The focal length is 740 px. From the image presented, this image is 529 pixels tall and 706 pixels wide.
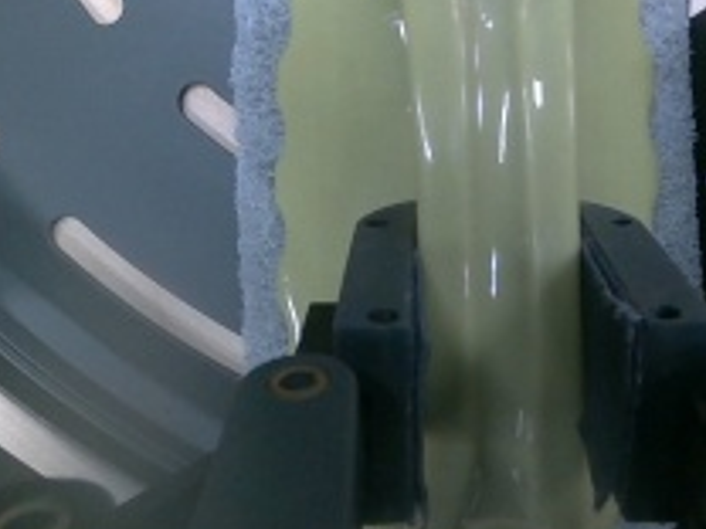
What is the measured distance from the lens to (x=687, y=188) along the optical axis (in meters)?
0.120

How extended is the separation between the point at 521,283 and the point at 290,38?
0.050 meters

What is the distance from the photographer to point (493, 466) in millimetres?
91

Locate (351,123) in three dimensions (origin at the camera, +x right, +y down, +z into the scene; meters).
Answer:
(0.000, -0.020, 0.106)

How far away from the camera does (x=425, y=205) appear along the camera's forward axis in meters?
0.090

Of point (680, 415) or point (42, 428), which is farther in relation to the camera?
point (42, 428)

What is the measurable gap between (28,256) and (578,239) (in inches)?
4.90

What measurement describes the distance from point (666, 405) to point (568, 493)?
23 millimetres

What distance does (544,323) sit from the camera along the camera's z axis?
0.288 feet

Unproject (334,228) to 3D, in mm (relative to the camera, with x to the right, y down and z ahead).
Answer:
(-2, -5, 112)

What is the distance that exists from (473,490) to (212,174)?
0.093 metres

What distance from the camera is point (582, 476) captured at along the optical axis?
3.62 inches

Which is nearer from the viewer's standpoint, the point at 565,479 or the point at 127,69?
the point at 565,479

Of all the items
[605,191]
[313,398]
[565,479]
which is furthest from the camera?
[605,191]

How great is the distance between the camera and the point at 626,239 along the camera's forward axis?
0.089m

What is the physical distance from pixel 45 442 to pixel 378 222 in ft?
0.379

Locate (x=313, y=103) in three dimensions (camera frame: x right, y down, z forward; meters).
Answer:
(-0.005, -0.024, 0.108)

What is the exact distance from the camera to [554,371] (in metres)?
0.088

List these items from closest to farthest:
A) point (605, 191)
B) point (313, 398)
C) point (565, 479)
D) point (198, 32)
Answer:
point (313, 398)
point (565, 479)
point (605, 191)
point (198, 32)

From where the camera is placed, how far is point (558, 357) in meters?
0.088

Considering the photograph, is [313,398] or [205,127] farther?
[205,127]

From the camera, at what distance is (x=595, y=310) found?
3.27 inches
